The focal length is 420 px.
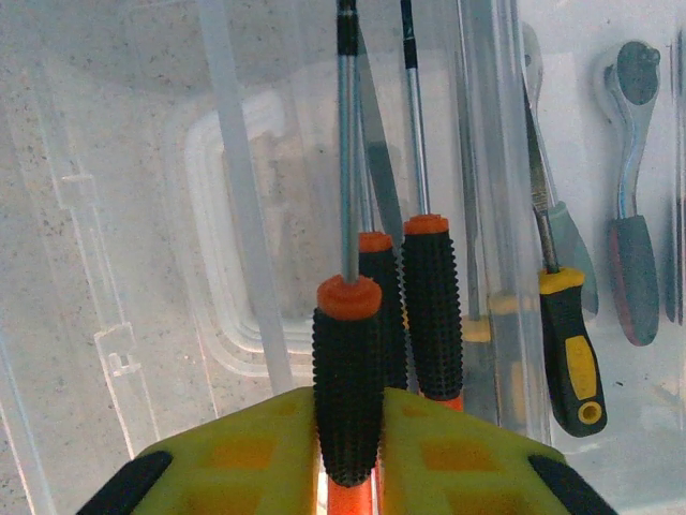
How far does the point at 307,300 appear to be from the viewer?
0.223m

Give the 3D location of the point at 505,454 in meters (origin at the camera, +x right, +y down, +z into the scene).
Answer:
(0.025, 0.030, 0.063)

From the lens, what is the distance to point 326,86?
0.206 meters

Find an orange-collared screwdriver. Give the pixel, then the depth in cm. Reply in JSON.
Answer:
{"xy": [347, 365], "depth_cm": 7.6}

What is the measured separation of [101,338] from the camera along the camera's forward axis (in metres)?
0.225

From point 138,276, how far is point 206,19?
133 mm

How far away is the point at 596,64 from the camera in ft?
0.677

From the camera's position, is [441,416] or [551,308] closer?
[441,416]

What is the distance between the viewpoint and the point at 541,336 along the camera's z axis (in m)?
0.140

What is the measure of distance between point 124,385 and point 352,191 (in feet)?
0.716

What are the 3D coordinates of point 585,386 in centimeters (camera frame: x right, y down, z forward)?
(8.3, 4.4, 14.1)

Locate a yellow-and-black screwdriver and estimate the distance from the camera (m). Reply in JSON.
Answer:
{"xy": [568, 343], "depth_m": 0.139}

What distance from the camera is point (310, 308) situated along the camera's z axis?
0.223 meters

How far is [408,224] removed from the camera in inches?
3.97

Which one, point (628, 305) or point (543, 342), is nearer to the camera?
point (543, 342)

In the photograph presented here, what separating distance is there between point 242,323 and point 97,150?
0.115 meters

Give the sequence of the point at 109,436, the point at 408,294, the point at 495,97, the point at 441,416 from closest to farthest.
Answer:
the point at 441,416 → the point at 408,294 → the point at 495,97 → the point at 109,436

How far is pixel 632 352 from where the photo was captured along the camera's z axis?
0.231m

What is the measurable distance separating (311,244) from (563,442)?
185 mm

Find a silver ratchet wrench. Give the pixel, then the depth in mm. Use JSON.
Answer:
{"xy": [632, 215], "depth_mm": 213}
